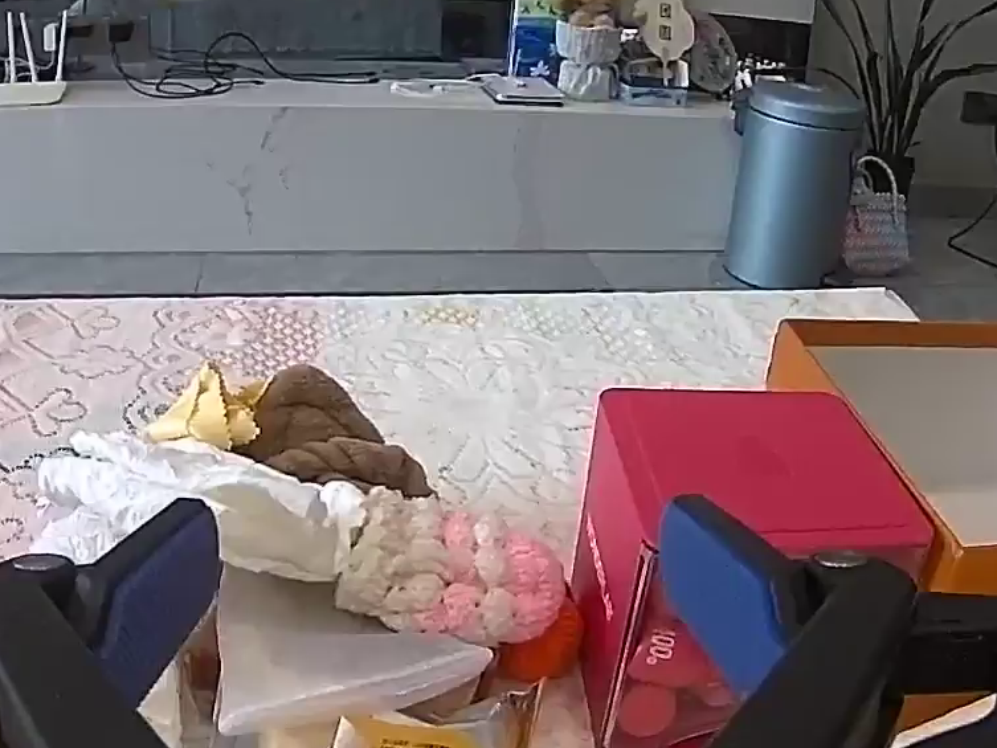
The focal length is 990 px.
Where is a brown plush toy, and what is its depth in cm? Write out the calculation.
Position in the image: (311, 432)
Endpoints: (256, 401), (425, 476)
Apparent span = sqrt((425 - 256)^2 + (476 - 401)^2) = 185 px
Actual span: about 9.1 cm
Depth = focal length * actual span / apparent span = 990 * 9.1 / 185 = 48.7 cm
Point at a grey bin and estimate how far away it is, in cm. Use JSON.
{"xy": [797, 133], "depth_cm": 178.0}
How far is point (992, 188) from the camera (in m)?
2.42
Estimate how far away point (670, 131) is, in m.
1.96
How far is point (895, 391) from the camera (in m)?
0.53
